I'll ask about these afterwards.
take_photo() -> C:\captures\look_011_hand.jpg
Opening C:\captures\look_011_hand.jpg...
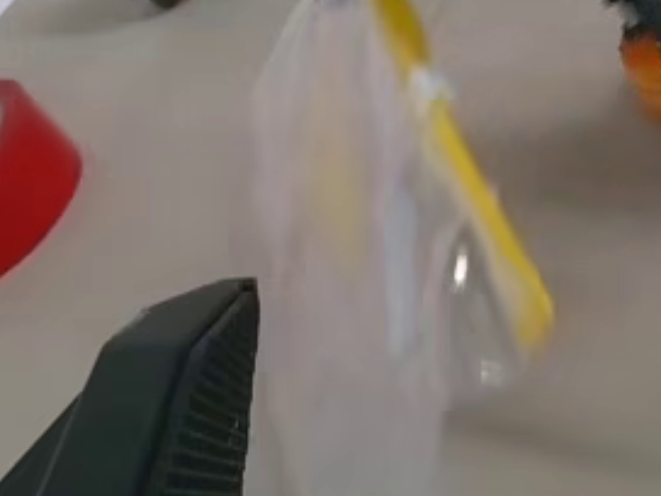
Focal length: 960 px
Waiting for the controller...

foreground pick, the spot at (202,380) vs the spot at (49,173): spot at (202,380)
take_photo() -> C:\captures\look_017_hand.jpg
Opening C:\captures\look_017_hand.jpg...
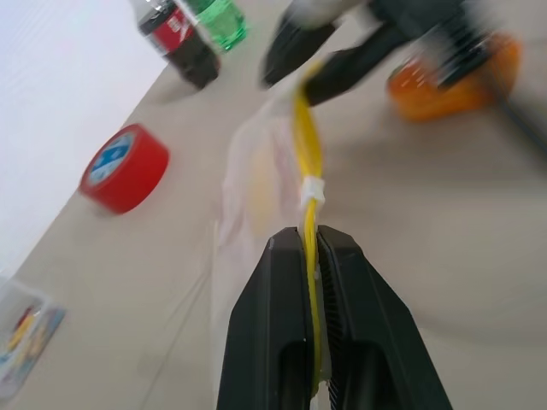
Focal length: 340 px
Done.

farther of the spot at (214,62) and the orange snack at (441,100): spot at (214,62)
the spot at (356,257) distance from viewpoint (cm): 7.4
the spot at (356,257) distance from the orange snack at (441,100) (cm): 17.3
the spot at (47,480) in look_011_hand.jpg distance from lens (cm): 6.8
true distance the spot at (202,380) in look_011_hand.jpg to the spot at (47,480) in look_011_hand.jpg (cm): 1.4
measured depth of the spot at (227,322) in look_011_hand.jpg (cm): 8.6
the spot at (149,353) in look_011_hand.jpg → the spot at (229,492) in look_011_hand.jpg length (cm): 1.4
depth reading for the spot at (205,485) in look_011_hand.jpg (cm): 7.5
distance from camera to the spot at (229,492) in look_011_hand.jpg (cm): 8.2
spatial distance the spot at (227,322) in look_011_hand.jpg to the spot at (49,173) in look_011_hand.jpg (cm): 40.6
